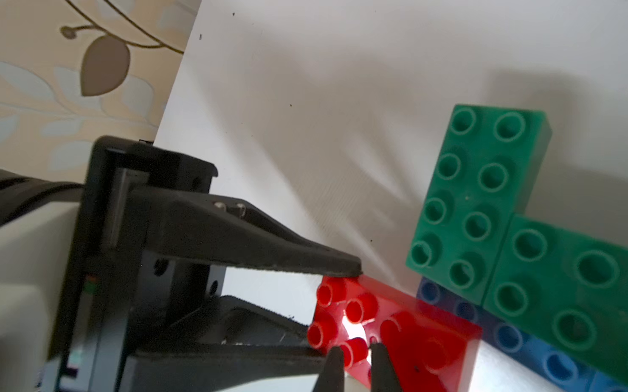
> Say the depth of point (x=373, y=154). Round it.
7 inches.
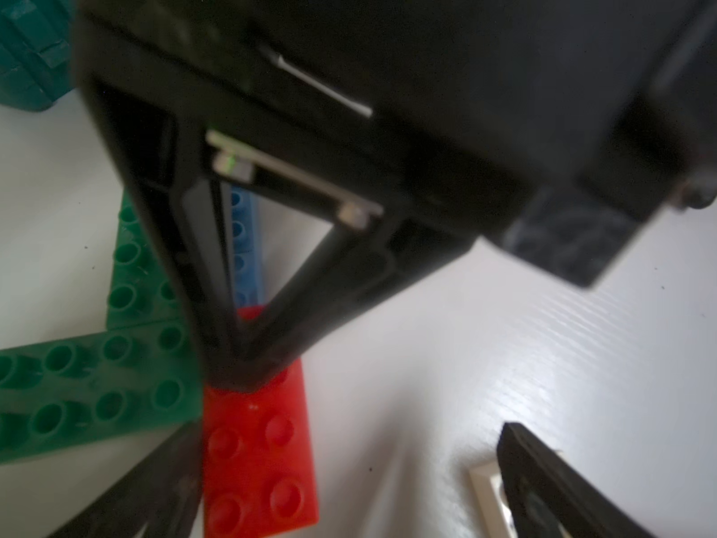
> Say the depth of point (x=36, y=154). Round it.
7 inches.
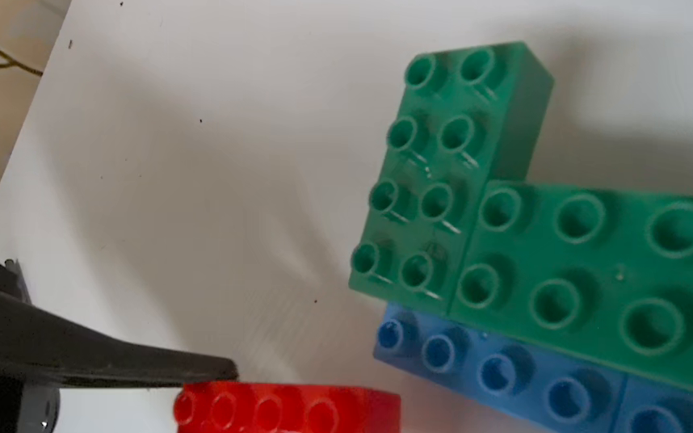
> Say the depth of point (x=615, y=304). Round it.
4 inches.
